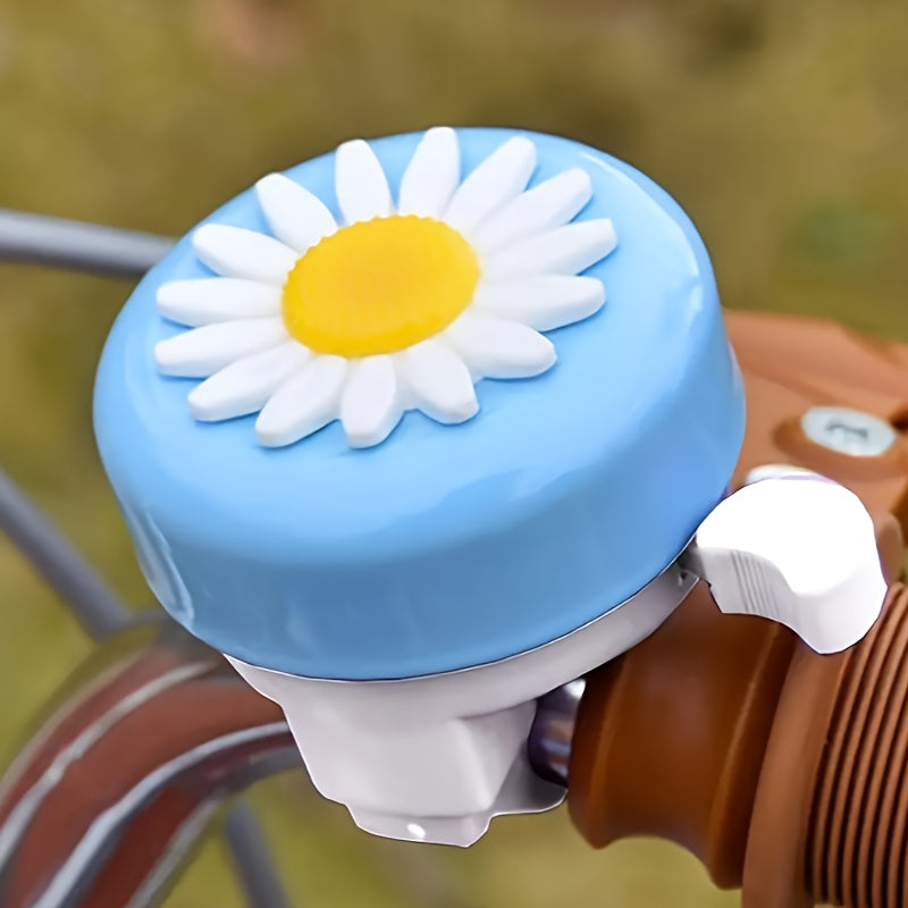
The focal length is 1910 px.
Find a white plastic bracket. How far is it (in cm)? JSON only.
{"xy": [450, 728], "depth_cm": 16.2}
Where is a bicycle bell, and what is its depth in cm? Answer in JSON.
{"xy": [447, 457], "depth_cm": 15.0}
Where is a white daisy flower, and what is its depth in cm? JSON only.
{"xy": [384, 291], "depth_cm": 16.0}
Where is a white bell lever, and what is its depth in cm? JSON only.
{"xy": [795, 558], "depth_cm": 15.0}
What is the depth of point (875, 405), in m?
0.19
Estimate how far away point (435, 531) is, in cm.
14.7
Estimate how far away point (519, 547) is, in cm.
14.9
